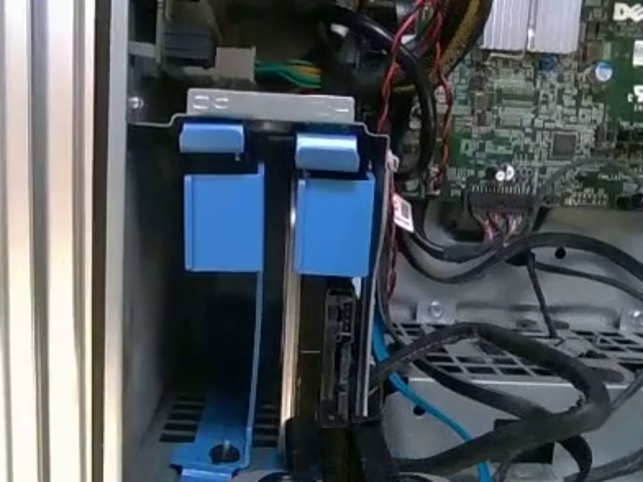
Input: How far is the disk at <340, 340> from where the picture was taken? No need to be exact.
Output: 19 cm.
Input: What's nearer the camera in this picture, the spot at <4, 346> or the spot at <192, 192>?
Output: The spot at <192, 192>.
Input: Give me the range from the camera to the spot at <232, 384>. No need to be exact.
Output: 28 cm.
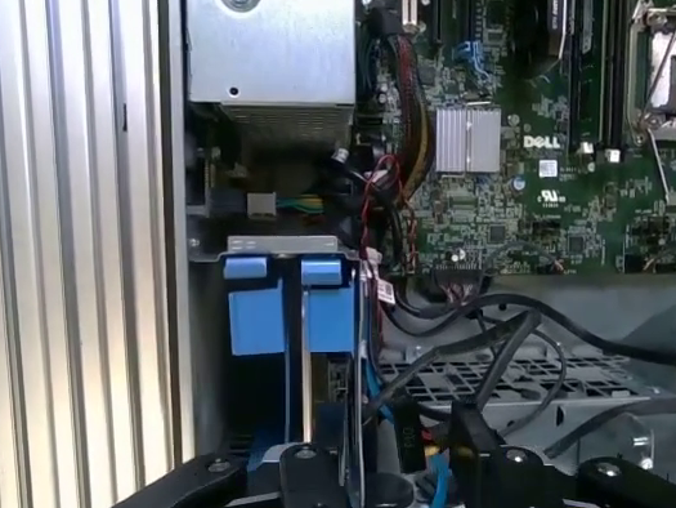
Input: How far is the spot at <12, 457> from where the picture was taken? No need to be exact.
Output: 36 cm.
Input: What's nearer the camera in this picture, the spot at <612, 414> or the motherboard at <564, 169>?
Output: The spot at <612, 414>.
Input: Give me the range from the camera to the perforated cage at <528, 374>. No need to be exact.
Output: 33 cm.
